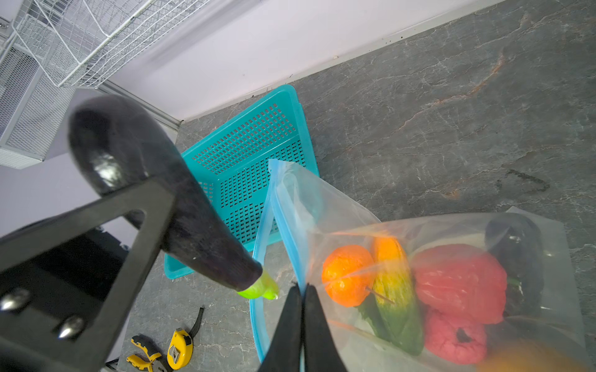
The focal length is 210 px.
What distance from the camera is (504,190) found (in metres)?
0.277

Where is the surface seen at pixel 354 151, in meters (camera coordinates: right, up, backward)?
(0.100, 0.048, -0.399)

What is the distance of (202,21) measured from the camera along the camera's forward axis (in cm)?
46.3

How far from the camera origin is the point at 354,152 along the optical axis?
0.399m

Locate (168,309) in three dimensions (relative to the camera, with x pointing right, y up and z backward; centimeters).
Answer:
(-33.2, -30.7, -52.0)

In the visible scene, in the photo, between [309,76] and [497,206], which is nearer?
[497,206]

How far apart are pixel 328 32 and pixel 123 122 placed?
481 mm

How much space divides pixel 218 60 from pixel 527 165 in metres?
0.646

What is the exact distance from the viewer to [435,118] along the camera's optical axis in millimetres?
345

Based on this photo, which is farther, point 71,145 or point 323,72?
point 323,72

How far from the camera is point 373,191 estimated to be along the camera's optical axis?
0.360 meters

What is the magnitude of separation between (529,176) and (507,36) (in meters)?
0.219

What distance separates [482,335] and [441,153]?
0.221 metres

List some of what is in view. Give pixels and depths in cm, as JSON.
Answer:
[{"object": "dark eggplant", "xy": [180, 205], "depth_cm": 11.1}]

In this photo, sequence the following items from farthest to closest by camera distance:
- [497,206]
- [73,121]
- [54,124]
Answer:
1. [54,124]
2. [497,206]
3. [73,121]

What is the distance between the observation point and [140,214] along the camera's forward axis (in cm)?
10.2

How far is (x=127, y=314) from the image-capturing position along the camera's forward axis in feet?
0.312

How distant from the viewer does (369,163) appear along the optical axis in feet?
1.239
